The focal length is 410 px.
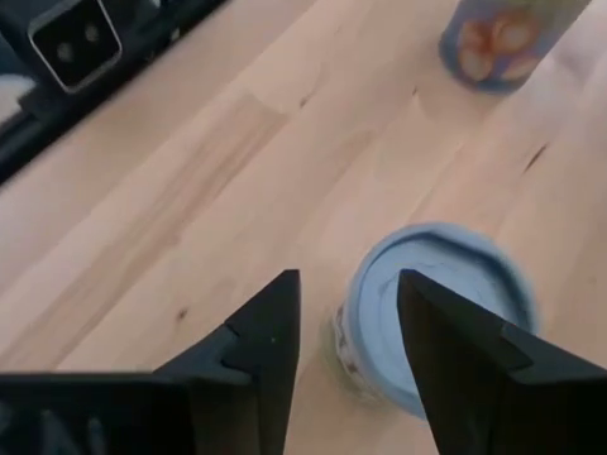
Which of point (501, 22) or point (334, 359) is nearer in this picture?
point (334, 359)

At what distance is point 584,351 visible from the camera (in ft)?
0.710

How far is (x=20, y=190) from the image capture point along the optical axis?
0.751 feet

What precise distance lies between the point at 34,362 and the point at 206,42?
0.215m

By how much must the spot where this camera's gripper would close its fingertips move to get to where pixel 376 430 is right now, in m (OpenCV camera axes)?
(0.022, 0.080, 0.087)

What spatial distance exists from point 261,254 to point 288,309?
0.143 meters

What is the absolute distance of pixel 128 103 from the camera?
254 millimetres

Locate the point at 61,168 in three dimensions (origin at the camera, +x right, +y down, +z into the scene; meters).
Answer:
(-0.139, -0.034, 0.235)

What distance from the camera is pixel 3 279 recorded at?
0.691 ft

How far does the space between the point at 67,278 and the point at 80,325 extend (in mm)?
26

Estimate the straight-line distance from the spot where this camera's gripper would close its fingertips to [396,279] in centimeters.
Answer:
3.9

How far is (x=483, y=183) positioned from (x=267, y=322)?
0.710 feet

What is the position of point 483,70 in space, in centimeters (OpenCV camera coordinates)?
(11.6, -10.1, 25.8)

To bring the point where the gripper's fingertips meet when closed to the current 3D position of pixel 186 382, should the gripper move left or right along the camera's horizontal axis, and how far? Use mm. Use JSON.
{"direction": "left", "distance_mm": 23}

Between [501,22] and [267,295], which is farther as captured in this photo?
[501,22]

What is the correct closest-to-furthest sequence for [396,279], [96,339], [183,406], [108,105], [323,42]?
[183,406] → [396,279] → [96,339] → [108,105] → [323,42]

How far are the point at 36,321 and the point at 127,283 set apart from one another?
0.151 ft

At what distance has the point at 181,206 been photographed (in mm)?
231

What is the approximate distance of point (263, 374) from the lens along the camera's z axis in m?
0.063

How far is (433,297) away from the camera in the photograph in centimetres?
8.6

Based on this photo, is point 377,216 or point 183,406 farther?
point 377,216

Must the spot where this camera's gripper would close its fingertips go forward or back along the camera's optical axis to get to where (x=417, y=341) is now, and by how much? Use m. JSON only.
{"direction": "back", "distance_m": 0.019}

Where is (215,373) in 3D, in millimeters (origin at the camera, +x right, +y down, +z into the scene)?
(-12, 20, 57)

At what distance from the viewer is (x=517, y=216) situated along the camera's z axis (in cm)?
24.3

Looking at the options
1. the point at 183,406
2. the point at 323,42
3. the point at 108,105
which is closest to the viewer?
the point at 183,406

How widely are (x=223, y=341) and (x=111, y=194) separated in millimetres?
194

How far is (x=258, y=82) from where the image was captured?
26.6cm
